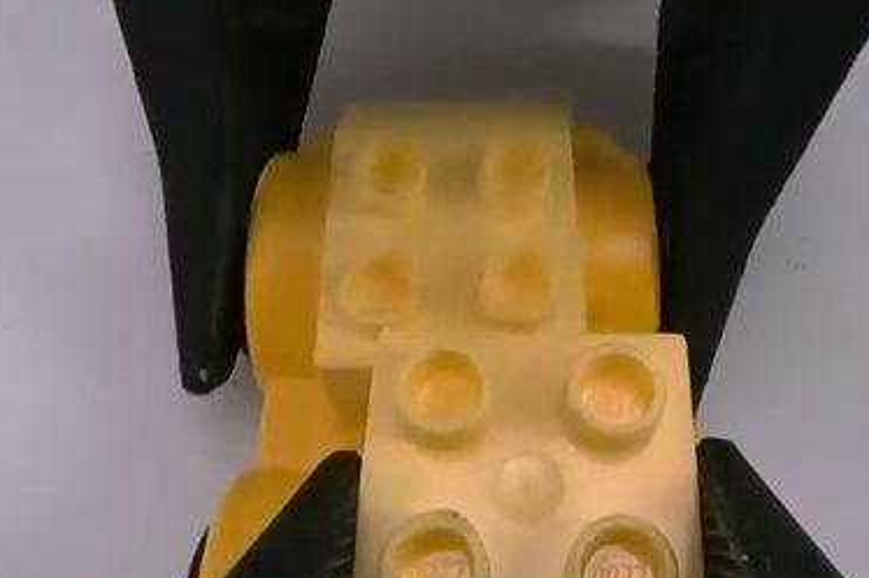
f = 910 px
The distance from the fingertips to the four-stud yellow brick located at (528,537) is 14mm.
